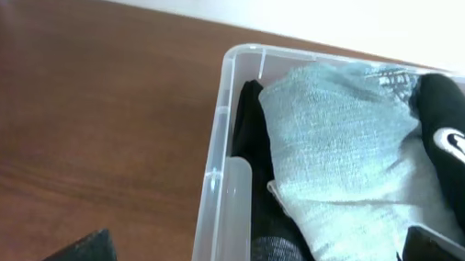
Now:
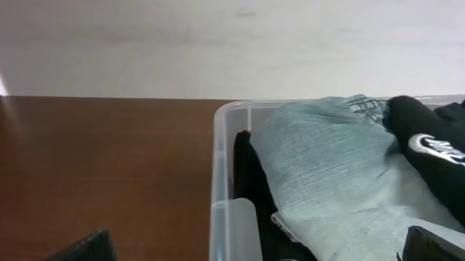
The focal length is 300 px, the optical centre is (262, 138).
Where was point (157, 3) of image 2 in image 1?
out of view
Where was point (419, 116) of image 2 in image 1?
[453, 106]
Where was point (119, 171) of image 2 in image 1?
[117, 90]
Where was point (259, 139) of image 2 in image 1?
[270, 100]
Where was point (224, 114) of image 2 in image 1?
[235, 56]
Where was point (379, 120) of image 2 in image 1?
[406, 99]
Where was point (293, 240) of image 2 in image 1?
[286, 214]
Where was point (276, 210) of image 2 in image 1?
[273, 179]
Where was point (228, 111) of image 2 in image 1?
[239, 53]
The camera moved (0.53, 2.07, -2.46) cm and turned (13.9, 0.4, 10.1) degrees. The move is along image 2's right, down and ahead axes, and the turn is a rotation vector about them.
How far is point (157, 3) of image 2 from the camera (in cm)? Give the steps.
Match in image 1: out of view, so can't triangulate
Depth ~ 54.7 cm
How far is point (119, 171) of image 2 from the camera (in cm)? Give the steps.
Match in image 1: (117, 90)
Lens distortion: small
With the camera's turn undone = (117, 90) rotated by (-13.9, -0.4, -10.1) degrees = (114, 189)
Shift in y = 189 - 171 = 18 px
Pixels from centre = 189 - 138 = 51 px
Depth = (focal length * move down - pixels from centre * move ahead) / shift = (300 * 2.07 - 51 * (-2.46)) / 18 = (621 - (-125.46)) / 18 = 746.46 / 18 = 41.5 cm
